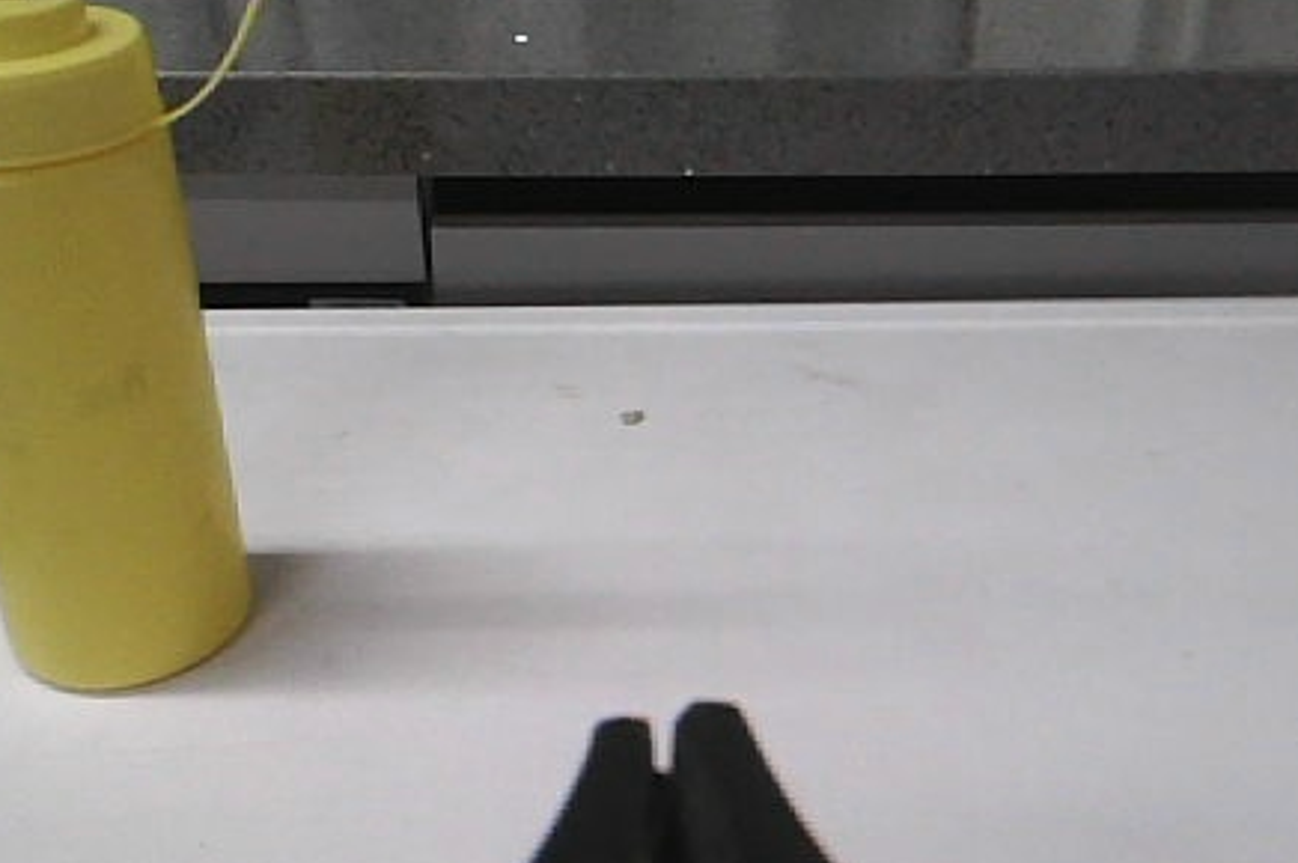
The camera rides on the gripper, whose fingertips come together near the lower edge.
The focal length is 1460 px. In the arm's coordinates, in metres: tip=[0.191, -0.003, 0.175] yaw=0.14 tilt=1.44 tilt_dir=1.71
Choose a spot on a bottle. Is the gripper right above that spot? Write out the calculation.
Bottle: at (16, 120)
Where the gripper would land: below the picture
Error right in the picture: about -0.139 m
Error up in the picture: about 0.212 m
Picture right, in the arm's axes = (cos(yaw), sin(yaw)) = (cos(0.14), sin(0.14)) = (0.990, 0.140)
Picture up, in the arm's axes = (-sin(yaw), cos(yaw)) = (-0.140, 0.990)
Move = error right * picture right + error up * picture up = -0.139 * (0.990, 0.140) + 0.212 * (-0.140, 0.990) = (-0.167, 0.190) m
New position = tip + move = (0.191, -0.003) + (-0.167, 0.190) = (0.024, 0.187) m
Distance to move = sqrt((-0.167)^2 + 0.190^2) = 0.253 m
Lined up (within 0.02 m)? 0.253 >= 0.02, so no
